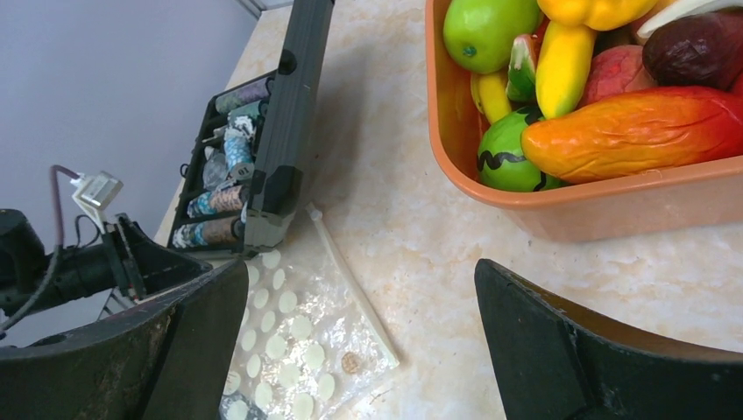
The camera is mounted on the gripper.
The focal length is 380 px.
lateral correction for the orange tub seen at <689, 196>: Right
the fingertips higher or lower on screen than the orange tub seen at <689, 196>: Lower
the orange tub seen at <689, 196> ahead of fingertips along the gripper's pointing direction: 7.2 cm
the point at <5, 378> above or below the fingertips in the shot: Below
